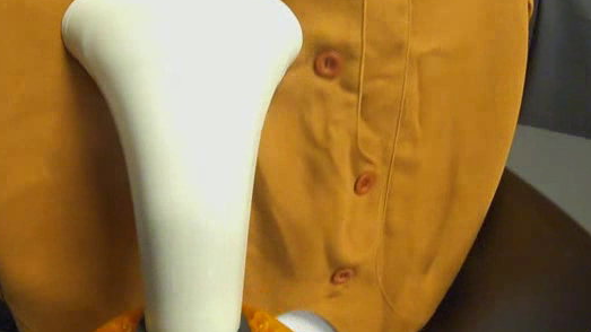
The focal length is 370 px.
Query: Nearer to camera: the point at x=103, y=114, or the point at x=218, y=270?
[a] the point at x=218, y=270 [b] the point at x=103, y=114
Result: a
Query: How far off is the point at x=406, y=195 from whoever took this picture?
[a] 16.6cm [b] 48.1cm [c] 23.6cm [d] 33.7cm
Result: c
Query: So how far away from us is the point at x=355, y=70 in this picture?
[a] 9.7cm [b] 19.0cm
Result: b
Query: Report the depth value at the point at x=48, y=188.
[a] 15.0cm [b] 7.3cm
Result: a
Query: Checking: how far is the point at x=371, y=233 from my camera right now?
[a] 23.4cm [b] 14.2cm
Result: a
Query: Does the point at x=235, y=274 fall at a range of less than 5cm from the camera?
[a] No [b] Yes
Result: a
